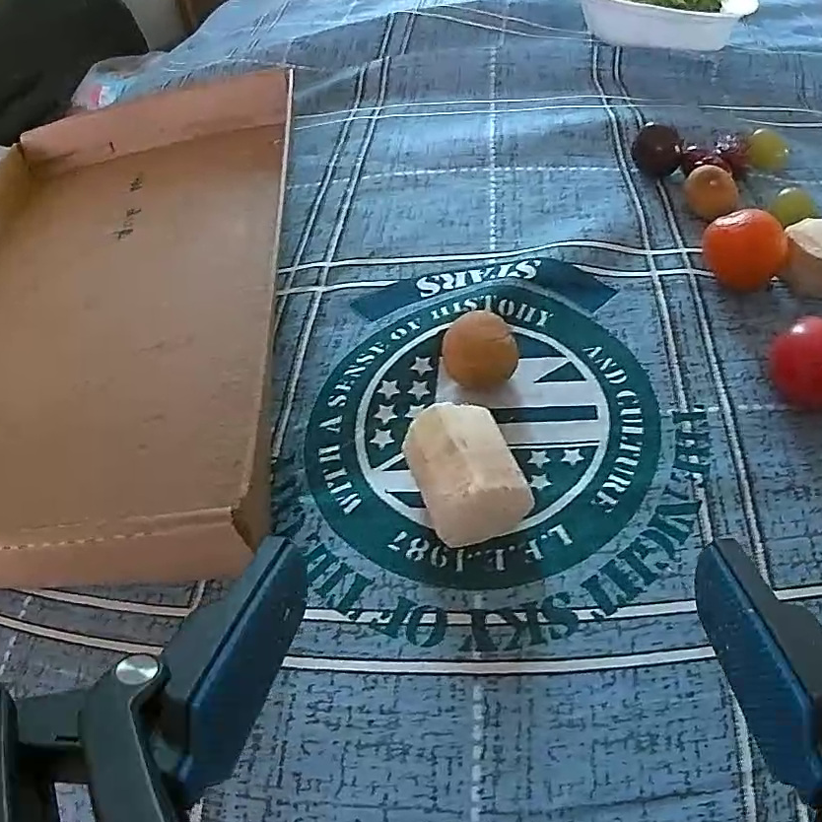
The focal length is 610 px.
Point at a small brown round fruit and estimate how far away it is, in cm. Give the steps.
Location: (477, 345)
Opposite edges: (468, 311), (488, 388)
Size in pixels = sqrt((488 - 468)**2 + (388 - 311)**2) = 80 px
Physical size ~ 2.6 cm
Distance = focal length * physical size / size in pixels = 610 * 2.6 / 80 = 19.8 cm
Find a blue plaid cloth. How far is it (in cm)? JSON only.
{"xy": [499, 777], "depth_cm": 12.7}
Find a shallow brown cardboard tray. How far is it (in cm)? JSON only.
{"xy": [61, 416], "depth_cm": 19.7}
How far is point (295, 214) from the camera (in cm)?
28.1
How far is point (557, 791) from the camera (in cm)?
12.4
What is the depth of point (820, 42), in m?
0.45
